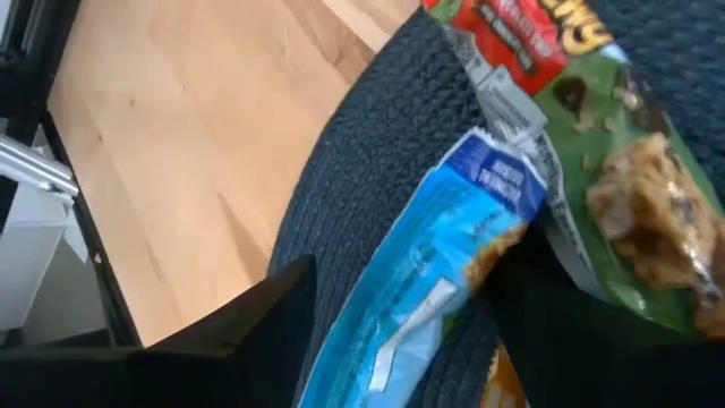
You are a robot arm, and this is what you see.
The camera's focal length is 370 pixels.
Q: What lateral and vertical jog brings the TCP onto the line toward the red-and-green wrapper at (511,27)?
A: 0.02 m right and 0.06 m up.
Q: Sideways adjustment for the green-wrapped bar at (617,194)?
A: 0.04 m right.
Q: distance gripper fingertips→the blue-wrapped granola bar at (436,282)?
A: ~0.02 m.
